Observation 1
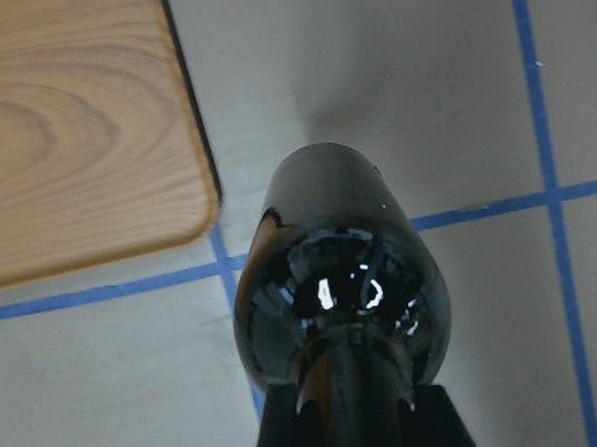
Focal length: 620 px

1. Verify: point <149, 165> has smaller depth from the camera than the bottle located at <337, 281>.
No
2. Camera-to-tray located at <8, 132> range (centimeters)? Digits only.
45.2
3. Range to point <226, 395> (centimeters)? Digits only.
48.8
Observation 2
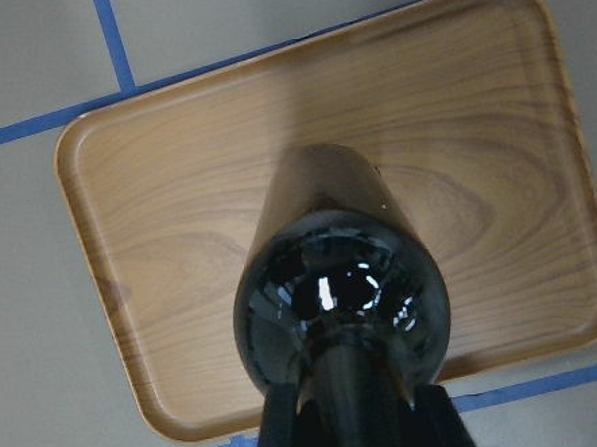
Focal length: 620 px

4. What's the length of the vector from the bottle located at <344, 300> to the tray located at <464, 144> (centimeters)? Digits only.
21.0
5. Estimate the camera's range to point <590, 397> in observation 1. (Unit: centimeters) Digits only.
46.8
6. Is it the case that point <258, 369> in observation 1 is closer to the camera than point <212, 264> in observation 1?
Yes
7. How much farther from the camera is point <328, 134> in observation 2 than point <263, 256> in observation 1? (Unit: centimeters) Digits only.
16.9
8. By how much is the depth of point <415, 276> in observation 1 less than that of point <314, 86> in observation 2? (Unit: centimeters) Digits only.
17.5
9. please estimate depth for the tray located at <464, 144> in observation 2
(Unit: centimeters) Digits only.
37.0
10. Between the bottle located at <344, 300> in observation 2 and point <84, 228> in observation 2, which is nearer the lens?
bottle located at <344, 300> in observation 2
